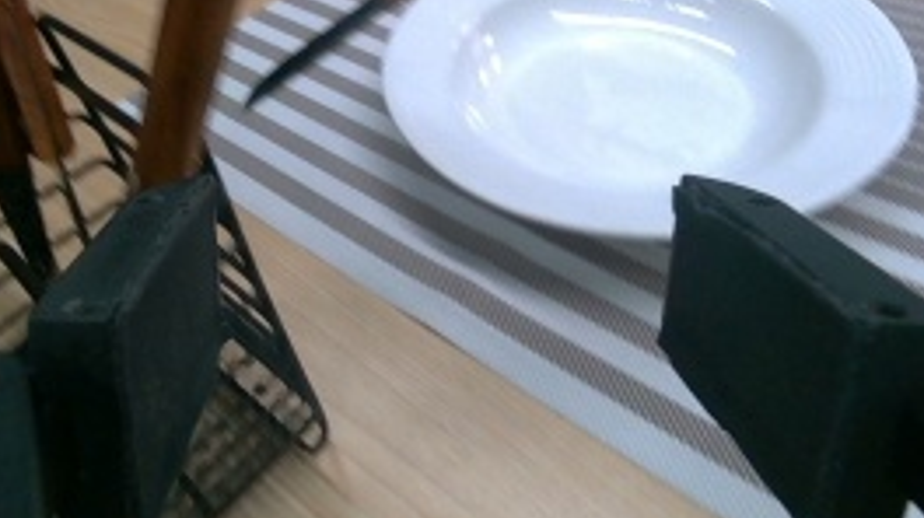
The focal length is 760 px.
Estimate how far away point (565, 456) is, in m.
0.238
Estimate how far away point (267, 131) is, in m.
0.373
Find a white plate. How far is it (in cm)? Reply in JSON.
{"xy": [617, 57], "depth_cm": 36.0}
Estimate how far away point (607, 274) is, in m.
0.284
